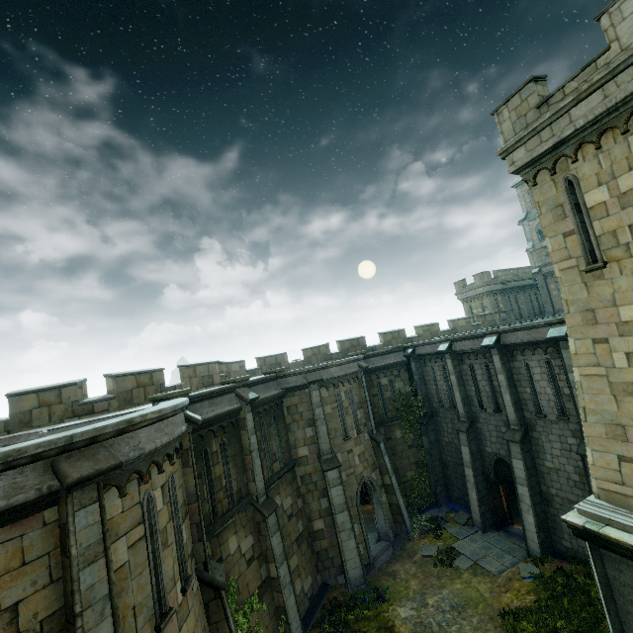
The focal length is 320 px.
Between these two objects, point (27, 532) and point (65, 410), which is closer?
point (27, 532)

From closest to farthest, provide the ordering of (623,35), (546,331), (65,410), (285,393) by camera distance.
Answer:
(623,35)
(65,410)
(546,331)
(285,393)

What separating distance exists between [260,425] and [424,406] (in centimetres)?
1169

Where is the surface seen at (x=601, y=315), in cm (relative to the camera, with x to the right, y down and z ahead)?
(723, -4, 802)

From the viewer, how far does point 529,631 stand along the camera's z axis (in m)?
10.6

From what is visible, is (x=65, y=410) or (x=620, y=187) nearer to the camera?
(x=620, y=187)

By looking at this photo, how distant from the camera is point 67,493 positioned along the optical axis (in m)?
5.12

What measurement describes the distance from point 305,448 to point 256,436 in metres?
3.91

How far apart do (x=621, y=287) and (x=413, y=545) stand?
53.5ft

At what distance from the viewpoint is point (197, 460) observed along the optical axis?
11070 mm

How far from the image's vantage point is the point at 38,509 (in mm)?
5027

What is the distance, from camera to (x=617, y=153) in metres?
7.36

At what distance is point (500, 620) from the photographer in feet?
38.0

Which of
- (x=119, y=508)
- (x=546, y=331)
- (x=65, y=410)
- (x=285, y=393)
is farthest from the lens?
(x=285, y=393)

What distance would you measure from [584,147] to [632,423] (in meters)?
6.86

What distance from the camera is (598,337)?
319 inches

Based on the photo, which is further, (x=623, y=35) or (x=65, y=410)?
(x=65, y=410)

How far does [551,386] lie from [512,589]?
8.35 m

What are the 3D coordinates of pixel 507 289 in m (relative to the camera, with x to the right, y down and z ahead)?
(20.37, -2.90, 33.69)

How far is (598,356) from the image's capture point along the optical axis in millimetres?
8133

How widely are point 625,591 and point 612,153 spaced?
10538mm

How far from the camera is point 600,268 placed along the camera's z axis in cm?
785

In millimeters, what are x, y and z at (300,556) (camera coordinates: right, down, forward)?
(-743, 10923, 14414)
